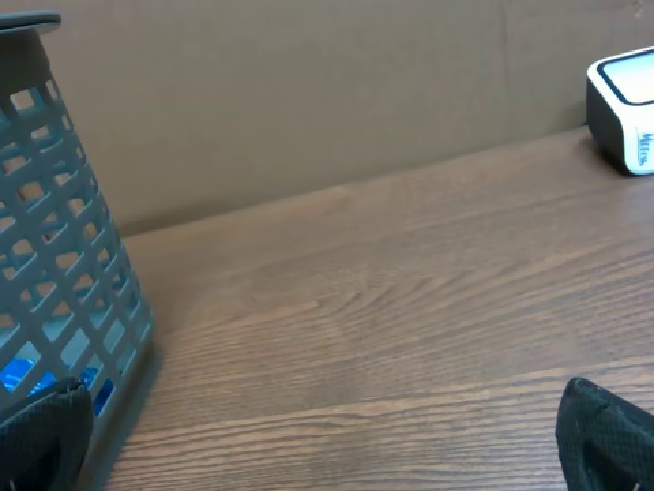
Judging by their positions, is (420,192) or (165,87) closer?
(420,192)

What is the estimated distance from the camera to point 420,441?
0.264 m

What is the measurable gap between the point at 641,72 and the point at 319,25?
34.9cm

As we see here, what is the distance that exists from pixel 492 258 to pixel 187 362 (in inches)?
11.17

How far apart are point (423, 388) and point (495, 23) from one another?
0.439m

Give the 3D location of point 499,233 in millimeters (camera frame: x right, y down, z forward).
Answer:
(162, -11, 420)

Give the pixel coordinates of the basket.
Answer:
(3, 233)

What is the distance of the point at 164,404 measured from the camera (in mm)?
348

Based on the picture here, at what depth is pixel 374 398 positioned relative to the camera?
0.299 m

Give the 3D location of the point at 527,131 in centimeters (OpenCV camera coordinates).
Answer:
(26.1, -14.8, 57.7)

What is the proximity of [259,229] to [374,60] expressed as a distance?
255mm

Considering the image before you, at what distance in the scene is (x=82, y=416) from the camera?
0.090m

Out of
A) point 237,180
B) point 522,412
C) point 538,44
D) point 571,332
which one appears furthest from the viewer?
point 237,180

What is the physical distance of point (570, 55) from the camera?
52.9 cm

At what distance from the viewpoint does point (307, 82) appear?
0.566m

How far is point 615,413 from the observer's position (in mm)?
76

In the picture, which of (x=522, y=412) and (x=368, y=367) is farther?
(x=368, y=367)

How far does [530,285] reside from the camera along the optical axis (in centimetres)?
35.0
